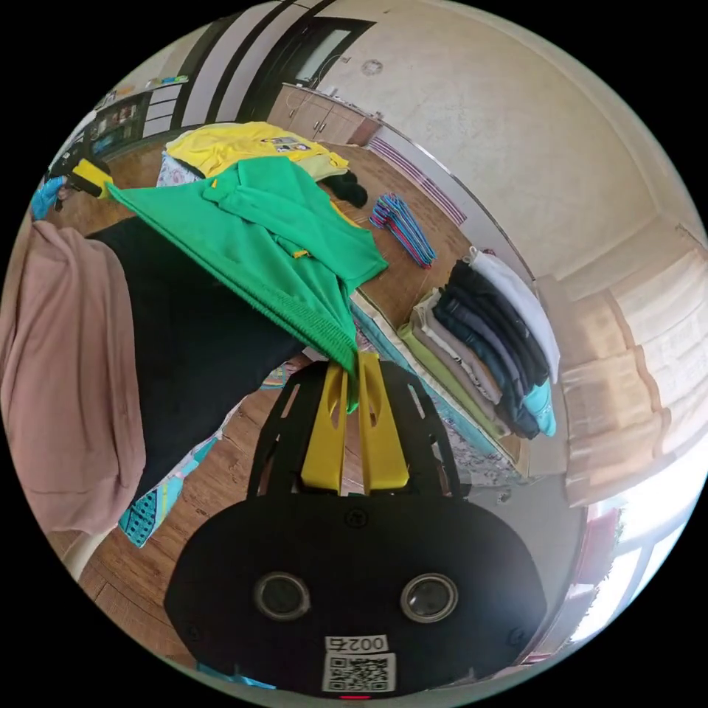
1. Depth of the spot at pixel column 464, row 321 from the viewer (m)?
0.463 metres.
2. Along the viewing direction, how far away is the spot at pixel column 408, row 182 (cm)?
163.5 centimetres.
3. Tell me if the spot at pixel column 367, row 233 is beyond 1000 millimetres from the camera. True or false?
False.
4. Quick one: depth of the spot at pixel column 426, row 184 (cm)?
170.0 centimetres.
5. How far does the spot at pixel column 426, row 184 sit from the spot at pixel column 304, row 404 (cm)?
261.1 centimetres.
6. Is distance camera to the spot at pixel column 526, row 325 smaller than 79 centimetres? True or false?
True.
